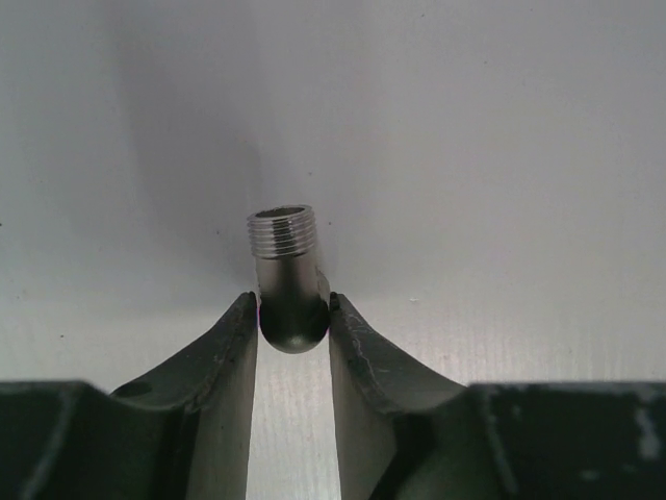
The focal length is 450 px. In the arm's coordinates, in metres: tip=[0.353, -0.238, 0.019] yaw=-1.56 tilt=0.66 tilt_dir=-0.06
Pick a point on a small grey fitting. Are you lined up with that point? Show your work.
Small grey fitting: pixel (293, 286)
Spot straight below the gripper: (293, 305)
Offset right in the image ≈ -0.001 m
Offset up in the image ≈ 0.011 m
Image right, in the arm's axes = (cos(yaw), sin(yaw)) = (cos(-1.56), sin(-1.56)) = (0.011, -1.000)
Image up, in the arm's axes = (-sin(yaw), cos(yaw)) = (1.000, 0.011)
Move = offset right · image right + offset up · image up = -0.001 · (0.011, -1.000) + 0.011 · (1.000, 0.011) = (0.011, 0.001) m
New position = tip + move = (0.353, -0.238) + (0.011, 0.001) = (0.364, -0.237) m
Distance to move = √(0.011² + 0.001²) = 0.011 m
Lined up (within 0.02 m)? 0.011 < 0.02, so yes
